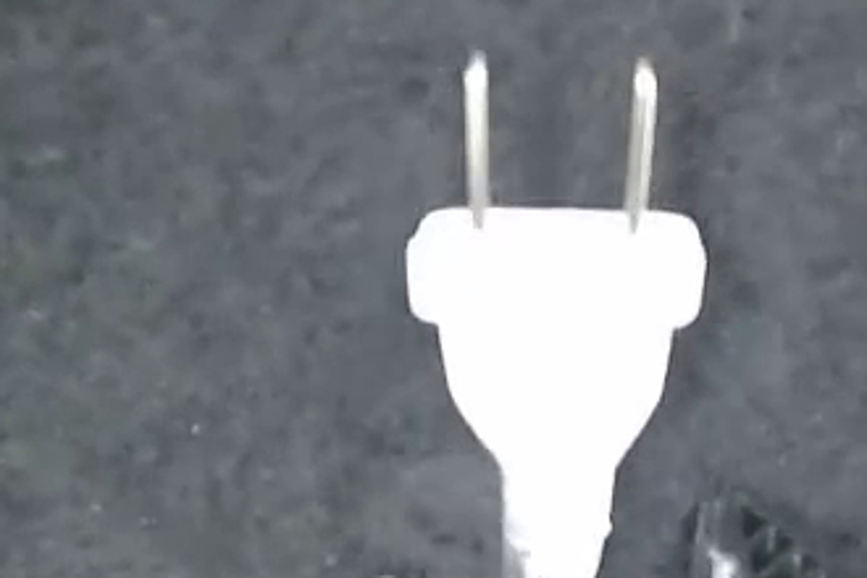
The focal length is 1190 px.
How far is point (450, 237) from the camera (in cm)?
10.6
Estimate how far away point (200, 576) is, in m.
0.117
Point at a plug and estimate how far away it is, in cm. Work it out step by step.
Position in the image: (555, 342)
Edges: (407, 279), (667, 365)
Apparent size = √((667 - 407)² + (365 - 279)²) = 274 px
Physical size ≈ 2.5 cm
Distance = focal length · physical size / apparent size = 1190 · 2.5 / 274 = 10.9 cm
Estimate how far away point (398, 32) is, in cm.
10.2
